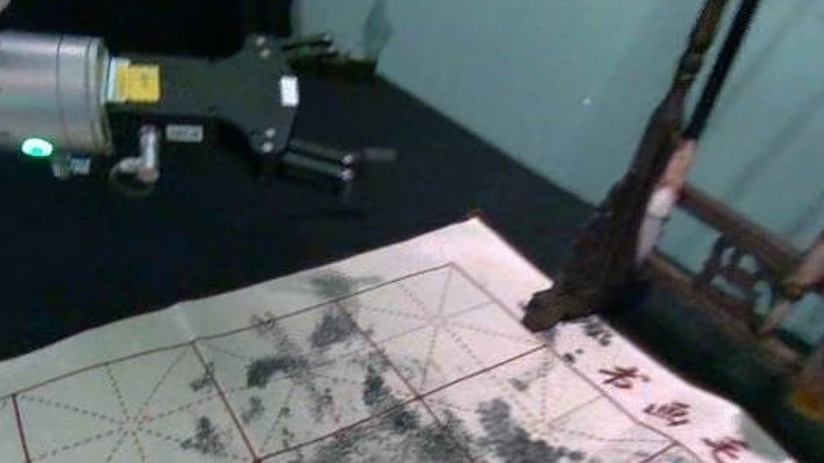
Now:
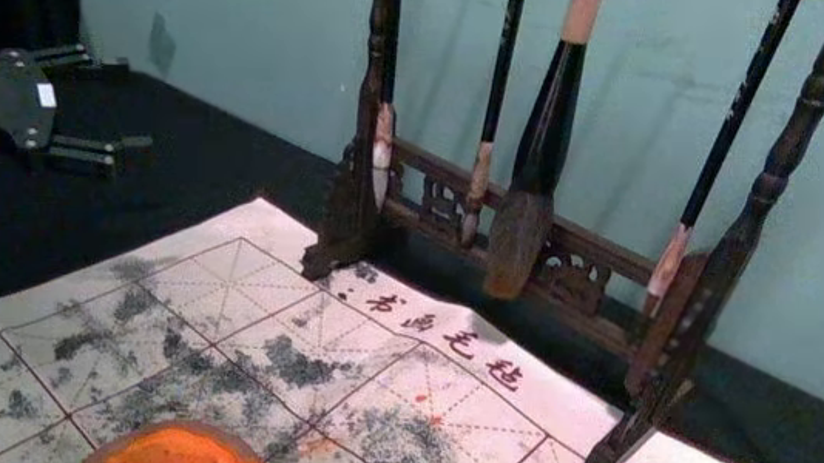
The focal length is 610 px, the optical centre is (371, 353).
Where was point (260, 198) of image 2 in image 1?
[474, 218]
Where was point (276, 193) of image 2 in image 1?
[494, 215]
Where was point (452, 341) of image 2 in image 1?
[715, 449]
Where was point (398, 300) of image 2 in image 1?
[639, 375]
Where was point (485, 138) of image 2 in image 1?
out of view
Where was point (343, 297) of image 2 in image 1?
[570, 359]
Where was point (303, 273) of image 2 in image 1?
[523, 321]
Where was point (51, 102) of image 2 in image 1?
[293, 100]
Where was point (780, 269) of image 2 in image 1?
out of view
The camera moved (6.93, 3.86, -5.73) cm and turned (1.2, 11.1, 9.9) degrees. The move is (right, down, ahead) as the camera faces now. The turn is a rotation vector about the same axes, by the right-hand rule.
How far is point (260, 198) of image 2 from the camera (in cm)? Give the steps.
Match in image 1: (474, 218)
Lens distortion: small
Without the rotation = (474, 218) rotated by (-1.2, -11.1, -9.9) degrees = (332, 227)
Disparity in x = 332 − 260 = 72 px
Pixels from centre = 332 − 371 = -39 px
Depth = (focal length × move right − pixels from centre × move ahead) / disparity = (610 × 6.93 − (-39) × (-5.73)) / 72 = (4227.3 − 223.47) / 72 = 4003.83 / 72 = 55.6 cm
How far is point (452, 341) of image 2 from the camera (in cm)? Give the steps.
Match in image 1: (715, 449)
Lens distortion: small
Without the rotation = (715, 449) rotated by (-1.2, -11.1, -9.9) degrees = (585, 407)
Disparity in x = 585 − 452 = 133 px
Pixels from centre = 585 − 371 = 214 px
Depth = (focal length × move right − pixels from centre × move ahead) / disparity = (610 × 6.93 − 214 × (-5.73)) / 133 = (4227.3 − (-1226.22)) / 133 = 5453.52 / 133 = 41.0 cm
